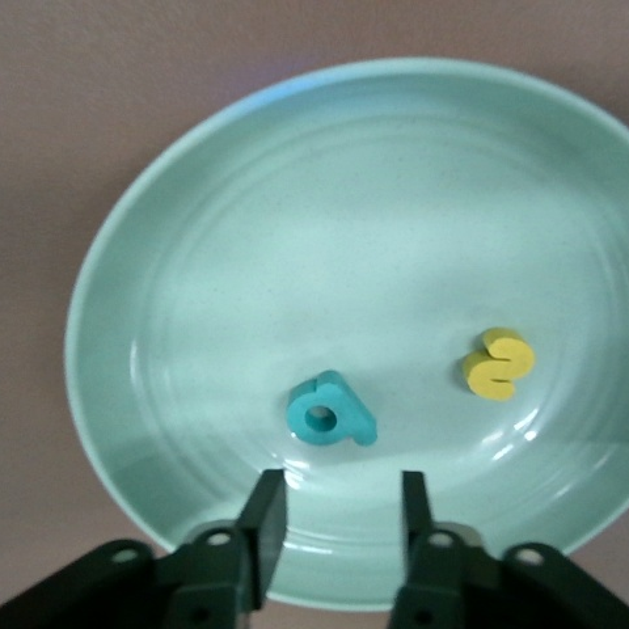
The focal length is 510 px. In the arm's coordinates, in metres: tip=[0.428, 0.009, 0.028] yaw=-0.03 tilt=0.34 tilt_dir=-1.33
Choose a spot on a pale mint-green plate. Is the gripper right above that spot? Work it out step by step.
Pale mint-green plate: pixel (389, 197)
Where the gripper would land: (341, 439)
Gap right in the image ≈ 0.018 m
Gap up in the image ≈ 0.092 m
Image right, in the arm's axes = (cos(yaw), sin(yaw)) = (cos(-0.03), sin(-0.03)) = (1.000, -0.030)
Image up, in the arm's axes = (-sin(yaw), cos(yaw)) = (0.030, 1.000)
Move = gap right · image right + gap up · image up = 0.018 · (1.000, -0.030) + 0.092 · (0.030, 1.000) = (0.021, 0.091) m
Target = tip + move = (0.428, 0.009) + (0.021, 0.091) = (0.449, 0.100) m
Length of the move = √(0.021² + 0.091²) = 0.093 m
Lined up (within 0.02 m)? 0.093 ≥ 0.02, so no
